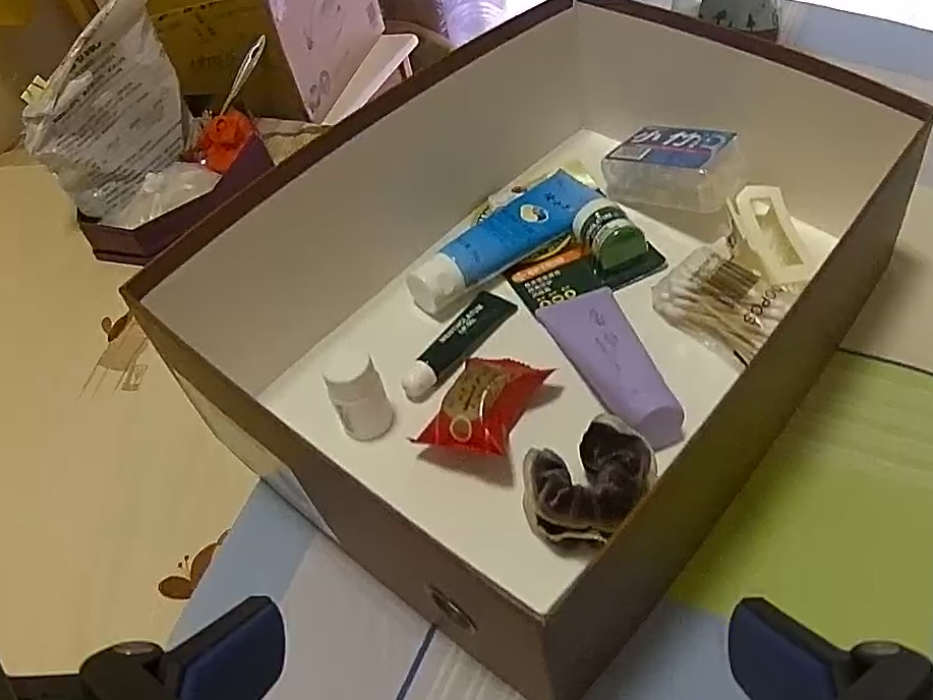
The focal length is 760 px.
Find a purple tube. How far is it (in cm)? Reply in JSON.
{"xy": [587, 327], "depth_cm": 40.4}
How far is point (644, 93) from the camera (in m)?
0.471
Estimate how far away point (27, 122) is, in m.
0.860
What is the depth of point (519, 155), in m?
0.497
